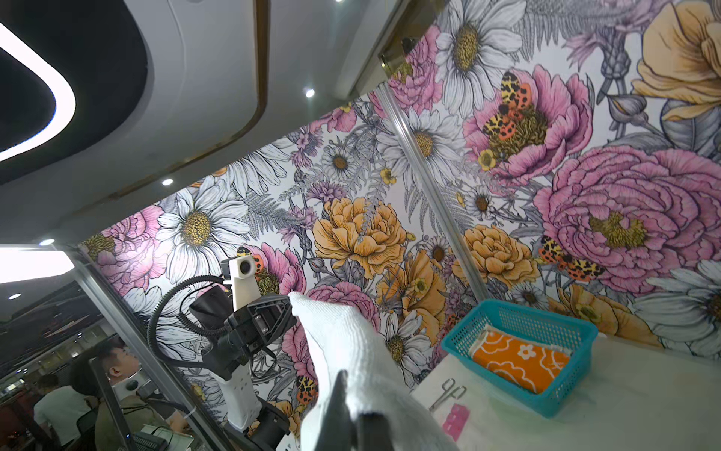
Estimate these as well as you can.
Can you tell how far the point at (487,56) is from the camera?
[1] 623 millimetres
[2] 1283 millimetres
[3] 2642 millimetres
[4] 302 millimetres
-> 1
Estimate the camera's range to the point at (427,94).
[1] 3872 millimetres
[2] 376 millimetres
[3] 818 millimetres
[4] 1780 millimetres
-> 3
Depth to the point at (444,247), please.
[1] 648 millimetres
[2] 1032 millimetres
-> 2
Is the point at (619,122) or is the point at (371,424) the farther one from the camera?
[1] the point at (371,424)
[2] the point at (619,122)
-> 2
What depth does the camera see the point at (647,430) at?
[1] 241 millimetres
[2] 501 millimetres
[3] 116 millimetres
[4] 56 millimetres
-> 2
Tell me the distance from the viewpoint to the point at (498,106).
[1] 1179 millimetres
[2] 2112 millimetres
[3] 658 millimetres
[4] 3784 millimetres
-> 3
